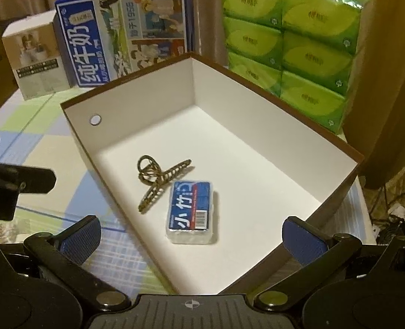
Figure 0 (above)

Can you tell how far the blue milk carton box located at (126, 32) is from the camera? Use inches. Around 19.8 inches
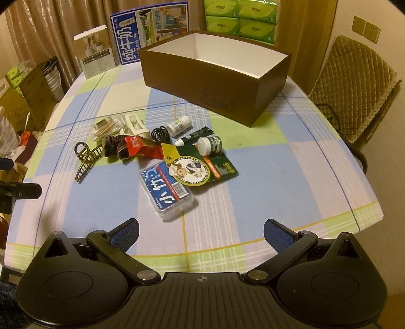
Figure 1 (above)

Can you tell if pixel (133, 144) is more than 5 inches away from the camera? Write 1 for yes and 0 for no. 1
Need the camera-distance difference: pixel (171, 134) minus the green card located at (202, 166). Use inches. Around 2.3 inches
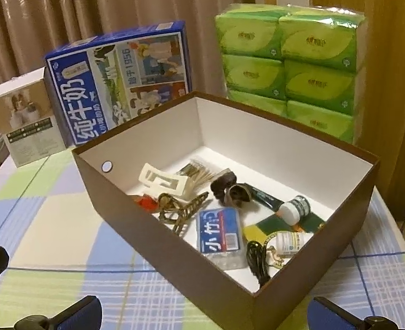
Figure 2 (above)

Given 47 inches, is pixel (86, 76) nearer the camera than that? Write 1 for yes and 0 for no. 1
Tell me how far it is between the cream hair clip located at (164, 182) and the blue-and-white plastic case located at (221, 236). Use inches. Around 5.9 inches
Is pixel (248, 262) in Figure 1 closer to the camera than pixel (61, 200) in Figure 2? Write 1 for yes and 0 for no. 1
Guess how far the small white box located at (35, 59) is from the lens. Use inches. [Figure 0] Around 20.7 inches
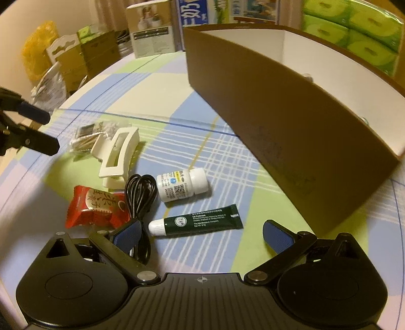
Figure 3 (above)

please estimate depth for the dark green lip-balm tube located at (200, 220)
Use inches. Around 6.5 inches
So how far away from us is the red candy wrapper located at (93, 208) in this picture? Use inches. Around 6.0 inches
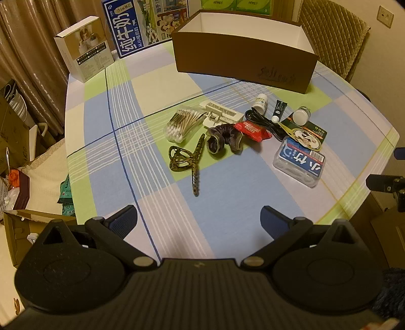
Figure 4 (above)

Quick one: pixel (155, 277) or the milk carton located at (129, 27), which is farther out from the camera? The milk carton located at (129, 27)
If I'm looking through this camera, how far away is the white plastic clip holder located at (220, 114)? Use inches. Around 12.9 inches
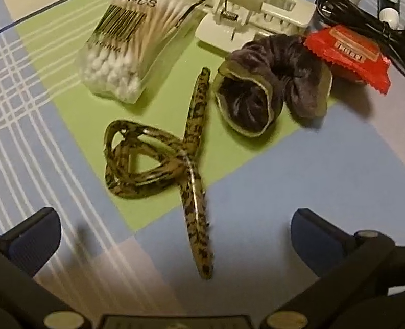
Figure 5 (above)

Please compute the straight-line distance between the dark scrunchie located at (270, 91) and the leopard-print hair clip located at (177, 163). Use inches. Around 2.1 inches
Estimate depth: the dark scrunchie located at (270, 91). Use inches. Around 6.7 inches
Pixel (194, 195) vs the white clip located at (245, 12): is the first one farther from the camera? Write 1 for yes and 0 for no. 0
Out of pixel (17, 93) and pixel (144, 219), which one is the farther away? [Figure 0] Pixel (17, 93)
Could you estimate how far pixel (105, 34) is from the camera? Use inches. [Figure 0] Around 19.9 inches
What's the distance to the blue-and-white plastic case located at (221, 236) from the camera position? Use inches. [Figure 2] Around 15.1 inches
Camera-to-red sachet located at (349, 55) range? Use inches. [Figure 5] Around 7.4 inches
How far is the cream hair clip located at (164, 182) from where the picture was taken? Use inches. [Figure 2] Around 19.4 inches
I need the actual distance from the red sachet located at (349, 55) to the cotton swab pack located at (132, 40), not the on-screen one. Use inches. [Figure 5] Around 4.7 inches
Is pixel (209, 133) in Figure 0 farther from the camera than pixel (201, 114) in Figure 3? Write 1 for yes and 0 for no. 1
